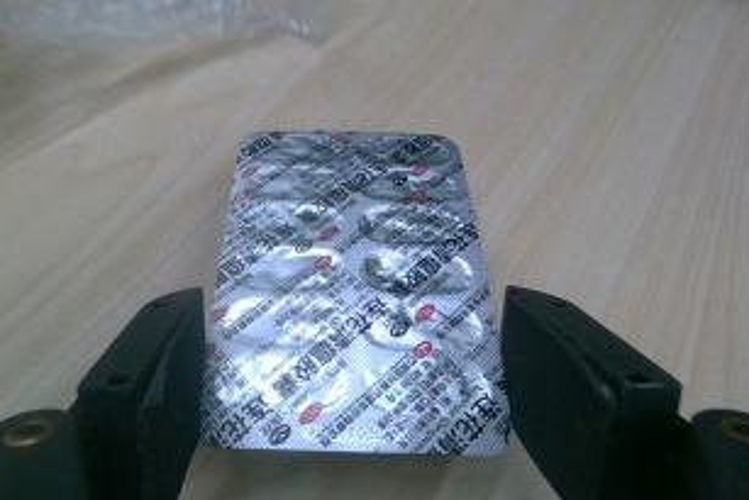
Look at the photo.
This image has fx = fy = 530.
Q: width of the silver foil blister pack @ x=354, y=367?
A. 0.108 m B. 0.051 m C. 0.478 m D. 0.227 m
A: B. 0.051 m
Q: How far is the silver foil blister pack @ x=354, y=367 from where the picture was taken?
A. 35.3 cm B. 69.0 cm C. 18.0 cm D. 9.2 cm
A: D. 9.2 cm
